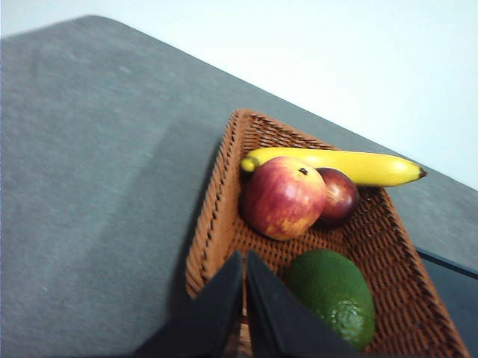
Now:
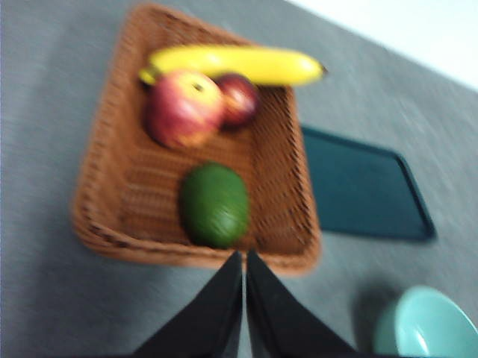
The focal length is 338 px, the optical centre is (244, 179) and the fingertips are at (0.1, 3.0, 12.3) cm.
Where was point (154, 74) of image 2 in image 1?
[254, 164]
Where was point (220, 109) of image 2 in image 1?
[324, 195]
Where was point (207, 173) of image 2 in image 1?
[319, 255]
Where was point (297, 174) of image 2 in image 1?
[416, 275]
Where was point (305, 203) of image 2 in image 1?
[435, 311]
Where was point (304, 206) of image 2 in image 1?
[435, 314]
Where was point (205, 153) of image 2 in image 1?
[299, 248]
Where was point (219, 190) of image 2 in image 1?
[339, 275]
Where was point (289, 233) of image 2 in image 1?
[420, 349]
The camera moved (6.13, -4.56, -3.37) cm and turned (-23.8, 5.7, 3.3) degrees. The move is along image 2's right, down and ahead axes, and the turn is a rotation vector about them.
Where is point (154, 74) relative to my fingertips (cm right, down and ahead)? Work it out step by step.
Same point in image 1: (254, 164)
Lens distortion: small
Without the rotation = (254, 164) rotated by (23.8, -5.7, -3.3) degrees = (214, 12)
Disparity in y = 12 − 74 = -62 px
Pixels from centre = 12 − 179 = -167 px
Depth = (focal length × move down − pixels from centre × move ahead) ÷ disparity = (338 × (-4.56) − (-167) × (-3.37)) ÷ (-62) = (-1541.28 − 562.79) ÷ (-62) = -2104.07 ÷ (-62) = 33.9 cm
Right of the camera = (x − centre x) × depth ÷ focal length = (154 − 244) × 33.9 ÷ 338 = -9.0 cm
Down from the camera = (y − centre y) × depth ÷ focal length = (74 − 179) × 33.9 ÷ 338 = -10.5 cm
Offset = (right, down, depth) − fingertips = (-9.0, -10.5, 33.9) − (0.1, 3.0, 12.3) = (-9.1, -13.5, 21.6) cm
Between the fingers? no
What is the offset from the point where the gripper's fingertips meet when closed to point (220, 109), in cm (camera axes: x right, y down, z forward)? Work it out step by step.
Same point in image 1: (324, 195)
Lens distortion: small
Without the rotation = (324, 195) rotated by (23.8, -5.7, -3.3) degrees = (290, 46)
Disparity in x = 290 − 220 = 70 px
Pixels from centre = 290 − 244 = 46 px
Depth = (focal length × move right − pixels from centre × move ahead) ÷ disparity = (338 × 6.13 − 46 × (-3.37)) ÷ 70 = (2071.94 − (-155.02)) ÷ 70 = 2226.96 ÷ 70 = 31.8 cm
Right of the camera = (x − centre x) × depth ÷ focal length = (220 − 244) × 31.8 ÷ 338 = -2.3 cm
Down from the camera = (y − centre y) × depth ÷ focal length = (109 − 179) × 31.8 ÷ 338 = -6.6 cm
Offset = (right, down, depth) − fingertips = (-2.3, -6.6, 31.8) − (0.1, 3.0, 12.3) = (-2.4, -9.6, 19.5) cm
Between the fingers? no
